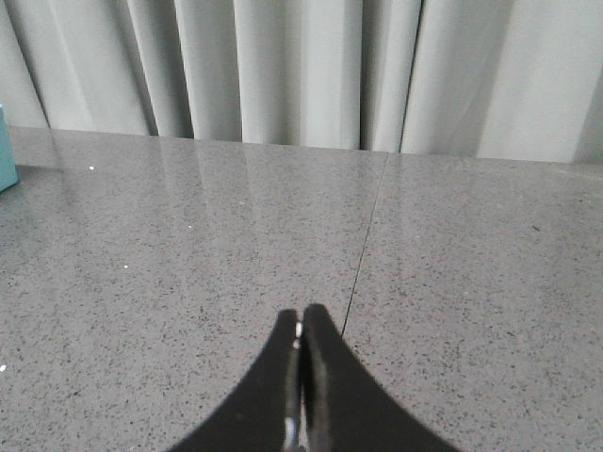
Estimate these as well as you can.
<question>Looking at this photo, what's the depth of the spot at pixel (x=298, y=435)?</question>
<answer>6.5 cm</answer>
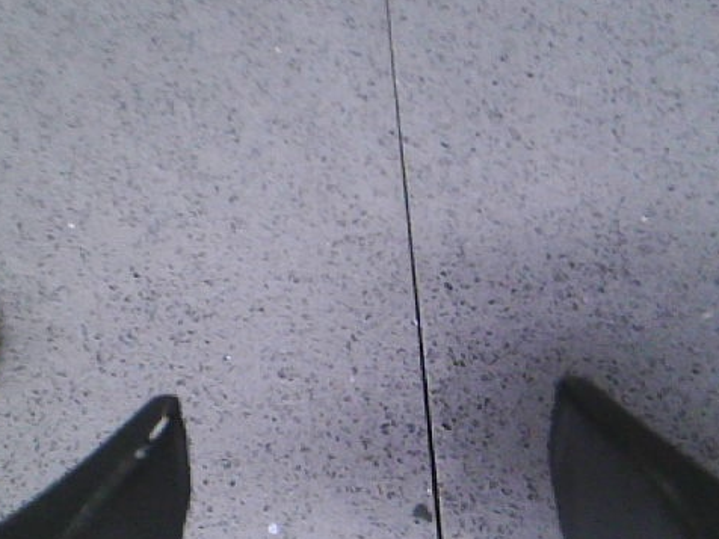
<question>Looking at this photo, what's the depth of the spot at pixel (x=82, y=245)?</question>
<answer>32.8 cm</answer>
